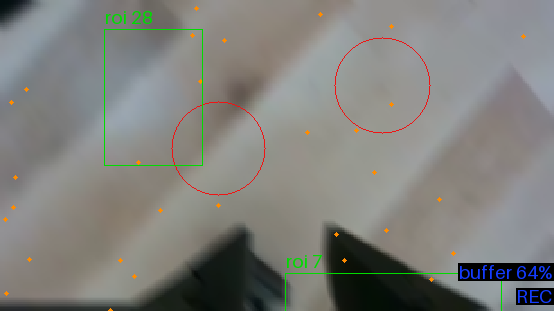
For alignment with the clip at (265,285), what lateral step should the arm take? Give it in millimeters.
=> left 8 mm
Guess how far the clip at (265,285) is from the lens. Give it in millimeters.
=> 154 mm
